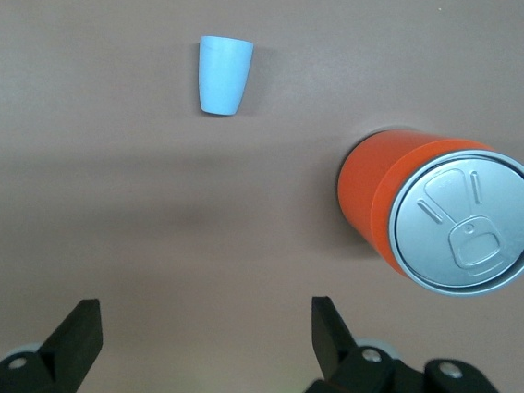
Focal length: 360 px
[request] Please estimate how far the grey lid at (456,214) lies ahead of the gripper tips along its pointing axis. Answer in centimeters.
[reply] ~21.4 cm
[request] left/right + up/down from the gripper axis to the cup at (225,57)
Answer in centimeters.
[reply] Right by 0.6 cm, up by 17.9 cm
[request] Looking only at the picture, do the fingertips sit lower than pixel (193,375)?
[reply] No
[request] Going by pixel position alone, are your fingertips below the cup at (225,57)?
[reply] Yes
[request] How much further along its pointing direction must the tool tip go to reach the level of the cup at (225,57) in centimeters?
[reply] ~35.7 cm
